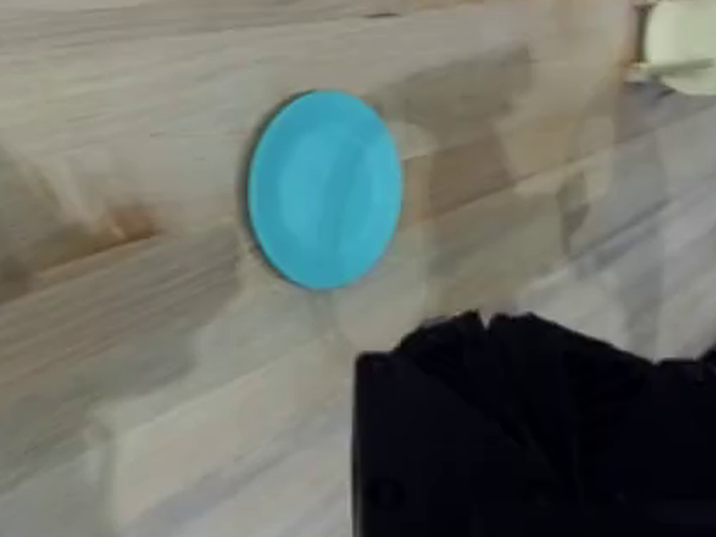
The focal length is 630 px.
Input: How far back from the lens is the spot at pixel (x=173, y=119)?
Output: The camera is 0.315 m from the spot at pixel (x=173, y=119).
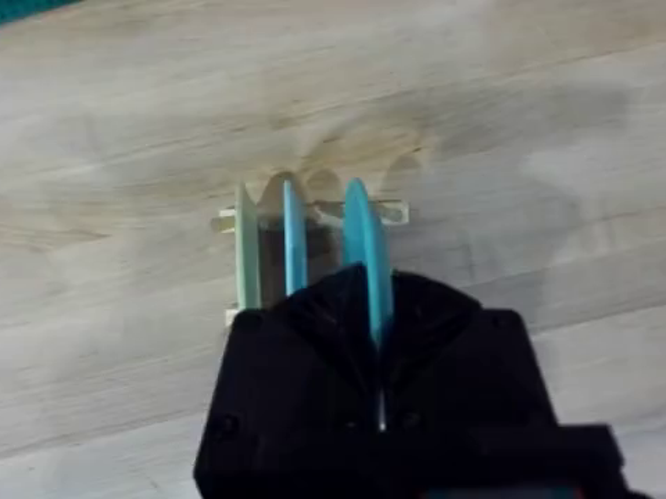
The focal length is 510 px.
Input: How far back from the lens is the spot at pixel (x=644, y=118)?
Output: The camera is 0.344 m from the spot at pixel (x=644, y=118).
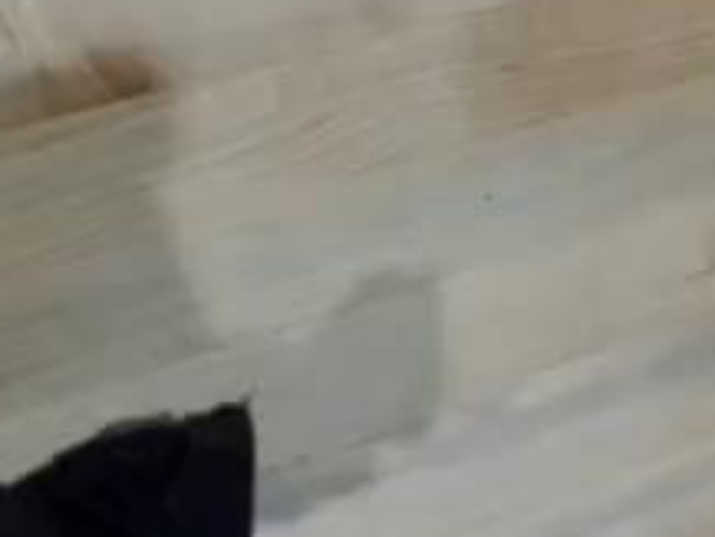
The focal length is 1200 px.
Input: How far back from the lens is the spot at pixel (x=314, y=192)?
Output: The camera is 0.429 m from the spot at pixel (x=314, y=192).
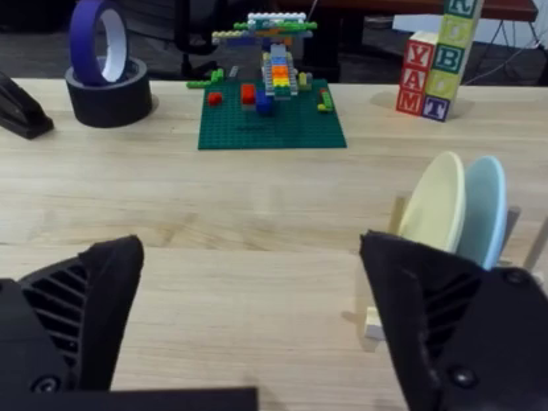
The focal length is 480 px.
Input: How far back from the lens is the spot at pixel (x=218, y=373)?
Output: The camera is 0.315 m from the spot at pixel (x=218, y=373).
